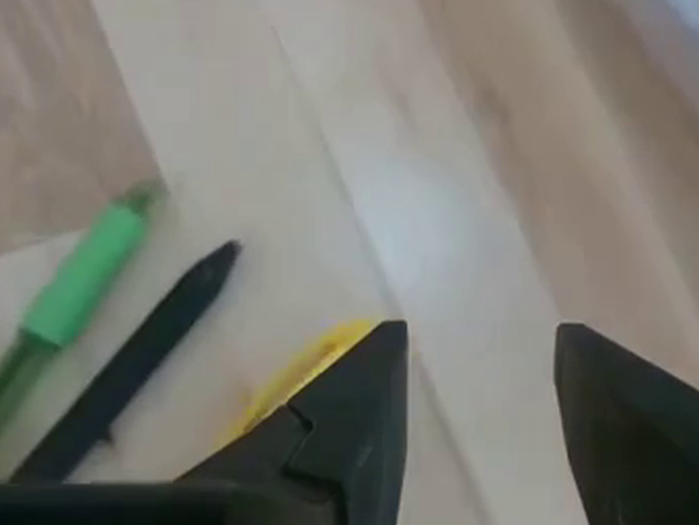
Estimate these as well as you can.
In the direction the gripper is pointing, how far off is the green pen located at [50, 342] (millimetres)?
Estimated 34 millimetres.

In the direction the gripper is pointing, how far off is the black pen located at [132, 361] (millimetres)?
Estimated 37 millimetres.

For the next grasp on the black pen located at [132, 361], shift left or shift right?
From what I can see, left.

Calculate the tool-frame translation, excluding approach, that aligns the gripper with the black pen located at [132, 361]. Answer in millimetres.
It's 77 millimetres to the left and 25 millimetres down in the gripper's frame.

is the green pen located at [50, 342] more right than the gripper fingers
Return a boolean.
False

